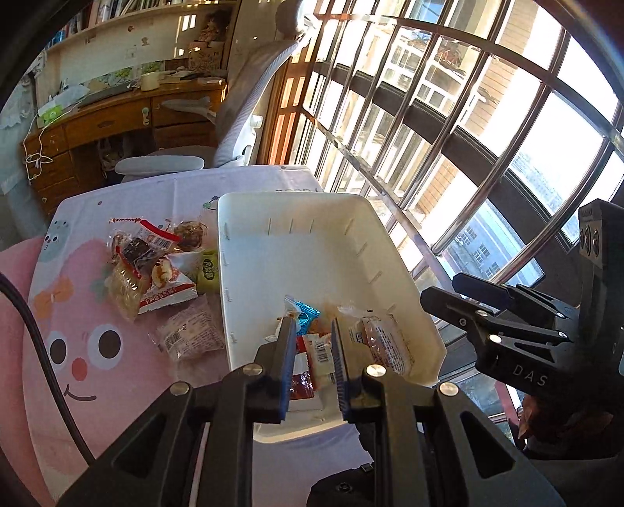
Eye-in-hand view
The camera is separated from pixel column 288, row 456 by 8.5 in.
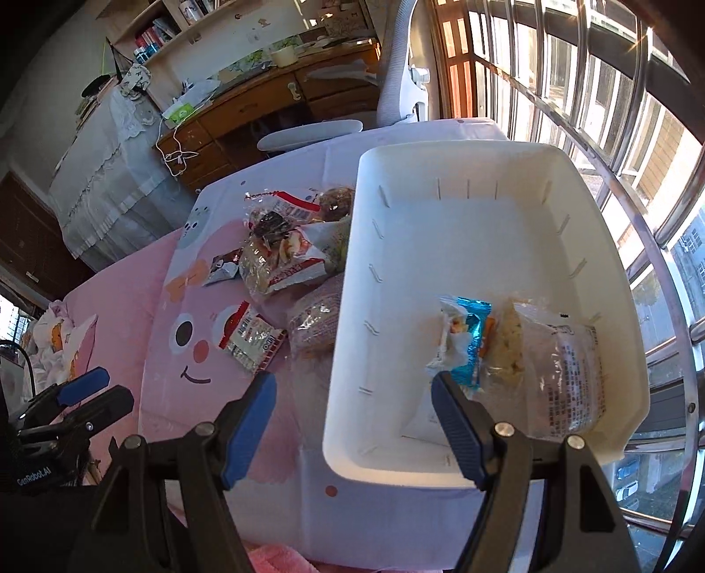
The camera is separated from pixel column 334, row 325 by 9.6 in.
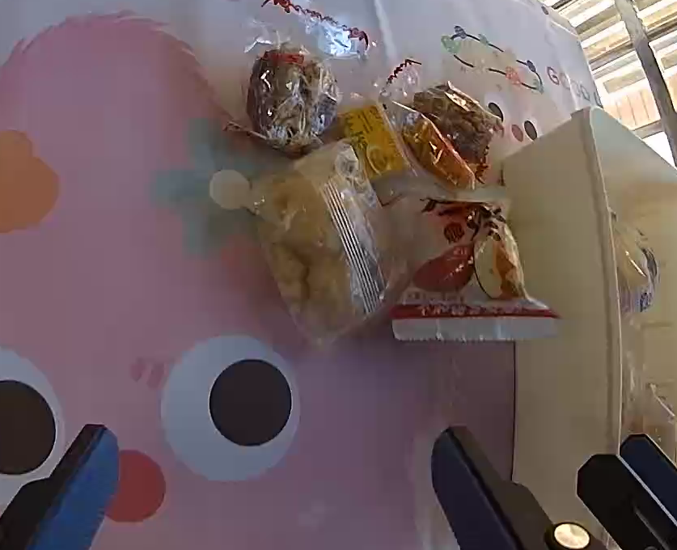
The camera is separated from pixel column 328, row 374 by 9.8 in.
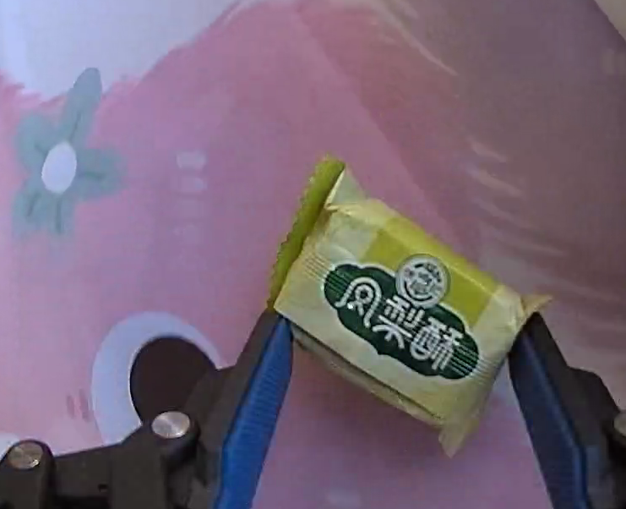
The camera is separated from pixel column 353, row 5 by 6.4 in.
